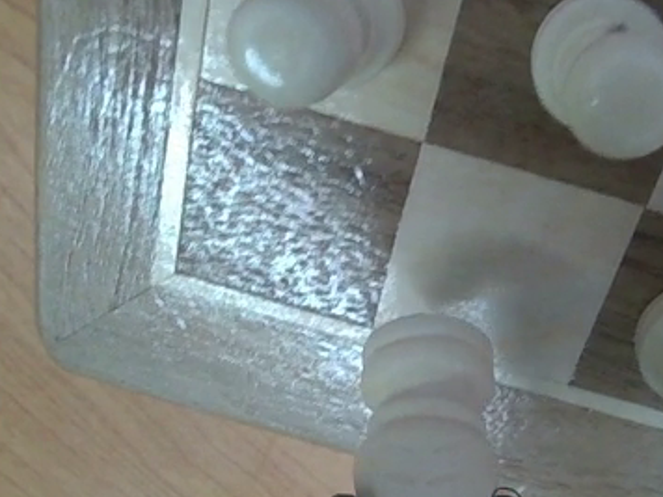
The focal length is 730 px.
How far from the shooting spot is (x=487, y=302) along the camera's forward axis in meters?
0.103

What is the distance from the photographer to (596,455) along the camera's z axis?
0.360 feet

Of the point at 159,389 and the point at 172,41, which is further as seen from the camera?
the point at 159,389

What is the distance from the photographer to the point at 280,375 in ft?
0.382

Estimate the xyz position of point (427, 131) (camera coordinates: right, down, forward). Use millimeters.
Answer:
(13, -15, 95)

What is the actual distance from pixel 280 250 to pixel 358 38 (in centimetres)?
4.1

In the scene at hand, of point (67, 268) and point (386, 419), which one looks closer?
point (386, 419)

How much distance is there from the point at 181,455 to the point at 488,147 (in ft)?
0.338

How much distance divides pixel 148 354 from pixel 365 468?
0.163ft

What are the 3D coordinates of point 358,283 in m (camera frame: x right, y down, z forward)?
(0.004, 0.005, 0.107)

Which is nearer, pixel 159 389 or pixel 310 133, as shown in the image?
pixel 310 133

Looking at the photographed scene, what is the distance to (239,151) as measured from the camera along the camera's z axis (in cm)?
10.2

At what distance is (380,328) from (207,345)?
3.2cm

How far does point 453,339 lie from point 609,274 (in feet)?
0.079

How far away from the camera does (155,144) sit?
0.343 ft

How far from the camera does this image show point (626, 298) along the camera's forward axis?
98mm

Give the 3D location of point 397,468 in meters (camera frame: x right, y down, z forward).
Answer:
(0.007, 0.025, 0.081)

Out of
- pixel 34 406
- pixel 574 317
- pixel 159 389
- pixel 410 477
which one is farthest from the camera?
pixel 34 406

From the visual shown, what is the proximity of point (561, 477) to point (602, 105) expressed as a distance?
0.072 m

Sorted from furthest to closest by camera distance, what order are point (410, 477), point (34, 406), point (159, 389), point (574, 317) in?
point (34, 406), point (159, 389), point (574, 317), point (410, 477)

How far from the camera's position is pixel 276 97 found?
0.230ft

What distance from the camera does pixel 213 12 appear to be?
9.5cm

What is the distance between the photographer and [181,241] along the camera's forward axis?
0.110 m
